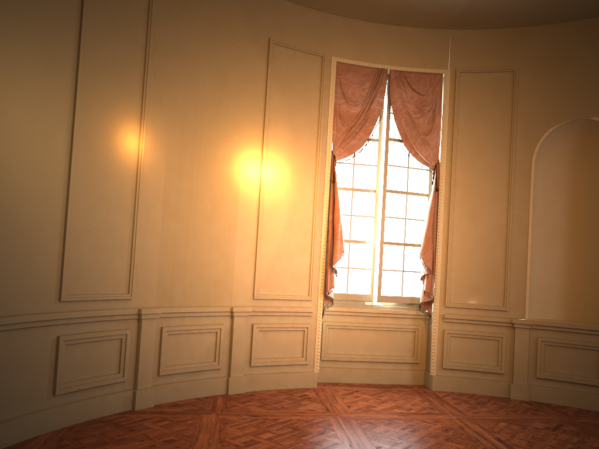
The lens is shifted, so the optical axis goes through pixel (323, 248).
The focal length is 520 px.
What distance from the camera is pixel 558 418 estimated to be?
5048 millimetres

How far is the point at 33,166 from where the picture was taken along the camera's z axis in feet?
12.0

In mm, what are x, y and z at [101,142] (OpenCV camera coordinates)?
(-1817, -864, 4246)

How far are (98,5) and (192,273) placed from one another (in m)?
2.43

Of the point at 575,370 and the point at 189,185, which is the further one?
the point at 575,370

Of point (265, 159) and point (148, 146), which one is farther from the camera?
point (265, 159)

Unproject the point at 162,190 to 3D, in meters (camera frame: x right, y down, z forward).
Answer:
(-1.48, -0.53, 4.79)

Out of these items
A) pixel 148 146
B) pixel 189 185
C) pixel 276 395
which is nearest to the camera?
pixel 148 146

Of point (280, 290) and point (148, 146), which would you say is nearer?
point (148, 146)

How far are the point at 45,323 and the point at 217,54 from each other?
3.04 m

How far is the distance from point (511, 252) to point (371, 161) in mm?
1943

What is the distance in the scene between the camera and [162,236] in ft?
15.7

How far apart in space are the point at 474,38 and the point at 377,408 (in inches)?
172

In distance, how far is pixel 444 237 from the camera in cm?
607

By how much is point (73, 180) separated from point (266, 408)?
2584 millimetres

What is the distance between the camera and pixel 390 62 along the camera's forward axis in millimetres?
6130

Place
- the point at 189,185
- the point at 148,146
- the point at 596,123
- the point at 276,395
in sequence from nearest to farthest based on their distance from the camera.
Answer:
the point at 148,146 < the point at 189,185 < the point at 276,395 < the point at 596,123

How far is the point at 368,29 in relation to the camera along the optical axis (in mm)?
6091

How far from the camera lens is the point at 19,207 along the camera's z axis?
3.57 meters

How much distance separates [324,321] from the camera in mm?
6128

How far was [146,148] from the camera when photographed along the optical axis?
4.64 metres

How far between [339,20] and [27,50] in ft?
11.6

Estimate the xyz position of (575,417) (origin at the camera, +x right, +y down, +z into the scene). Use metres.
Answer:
(2.51, 1.68, 5.15)
